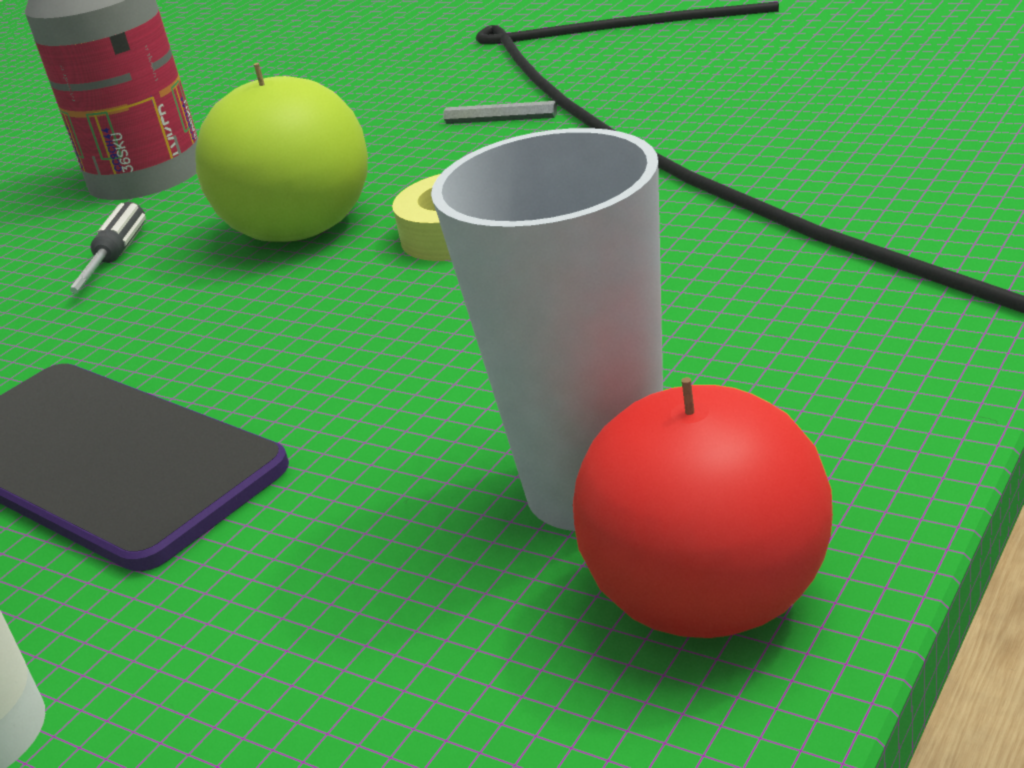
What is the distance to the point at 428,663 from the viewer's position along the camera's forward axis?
0.390 m

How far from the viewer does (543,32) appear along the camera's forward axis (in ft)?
2.775

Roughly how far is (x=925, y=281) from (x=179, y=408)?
29.0cm

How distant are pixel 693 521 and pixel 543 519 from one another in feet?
0.332

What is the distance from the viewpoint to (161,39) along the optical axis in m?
0.717

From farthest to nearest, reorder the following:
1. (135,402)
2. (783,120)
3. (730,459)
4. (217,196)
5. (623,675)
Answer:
(783,120) > (217,196) > (135,402) > (623,675) > (730,459)

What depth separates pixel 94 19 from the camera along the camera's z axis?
685mm

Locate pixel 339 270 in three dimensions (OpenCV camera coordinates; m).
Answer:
(-0.078, -0.052, 0.617)

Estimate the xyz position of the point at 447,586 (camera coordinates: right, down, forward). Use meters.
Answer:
(-0.020, 0.062, 0.417)

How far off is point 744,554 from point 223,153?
1.173ft

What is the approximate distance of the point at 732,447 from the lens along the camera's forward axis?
34.8 centimetres

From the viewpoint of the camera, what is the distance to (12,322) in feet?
2.061

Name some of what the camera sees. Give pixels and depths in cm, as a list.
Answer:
- phone (124, 465): 49.1 cm

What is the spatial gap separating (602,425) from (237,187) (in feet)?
0.902

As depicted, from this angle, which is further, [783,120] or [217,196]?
[783,120]

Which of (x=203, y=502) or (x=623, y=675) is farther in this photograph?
(x=203, y=502)

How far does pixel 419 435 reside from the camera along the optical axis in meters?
0.491

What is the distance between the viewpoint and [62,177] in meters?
0.781
